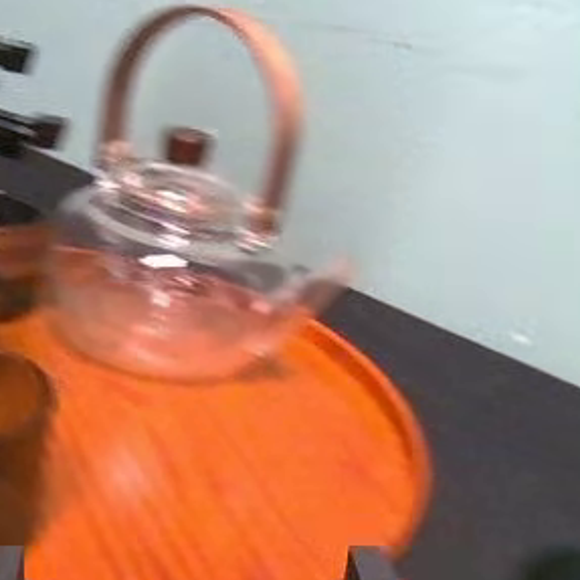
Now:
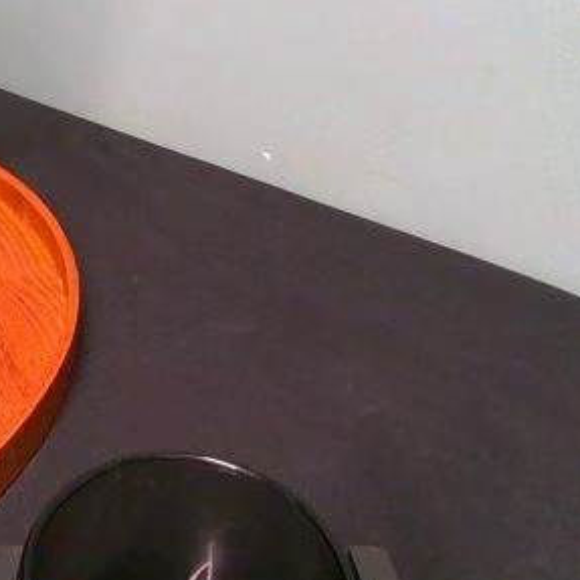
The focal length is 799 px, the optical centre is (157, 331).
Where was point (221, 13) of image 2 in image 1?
[495, 220]
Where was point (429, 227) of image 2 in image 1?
out of view
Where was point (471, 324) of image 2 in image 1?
out of view
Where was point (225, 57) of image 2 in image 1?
[493, 255]
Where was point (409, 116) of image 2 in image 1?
out of view
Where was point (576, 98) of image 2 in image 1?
out of view
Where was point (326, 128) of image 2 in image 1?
out of view
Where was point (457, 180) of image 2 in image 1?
out of view
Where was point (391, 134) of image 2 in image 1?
out of view
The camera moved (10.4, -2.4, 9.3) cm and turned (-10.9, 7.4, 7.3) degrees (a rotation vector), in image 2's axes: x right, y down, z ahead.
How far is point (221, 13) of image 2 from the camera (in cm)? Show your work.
In image 1: (495, 220)
Lens distortion: small
Without the rotation = (495, 220) rotated by (10.9, -7.4, -7.3) degrees = (366, 31)
Disparity in x = 366 - 221 = 145 px
Pixels from centre = 366 - 157 = 209 px
Depth = (focal length * move right - pixels from centre * move ahead) / disparity = (799 * 10.4 - 209 * 9.3) / 145 = (8309.6 - 1943.7) / 145 = 6365.9 / 145 = 43.9 cm
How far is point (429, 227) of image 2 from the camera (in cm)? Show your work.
In image 1: out of view, so can't triangulate
Estimated depth ~ 42.6 cm
